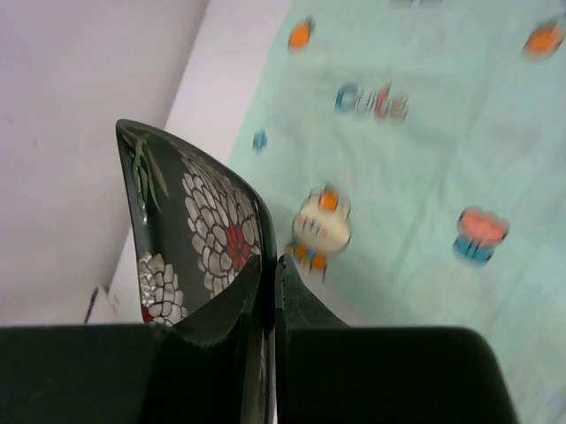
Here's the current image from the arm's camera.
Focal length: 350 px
farther one between the spot at pixel (x=31, y=174) and the spot at pixel (x=432, y=285): The spot at pixel (x=31, y=174)
which farther the spot at pixel (x=156, y=280) or the spot at pixel (x=358, y=94): The spot at pixel (x=358, y=94)
3D dist the spot at pixel (x=31, y=174) to the spot at pixel (x=202, y=16): 39.5 centimetres
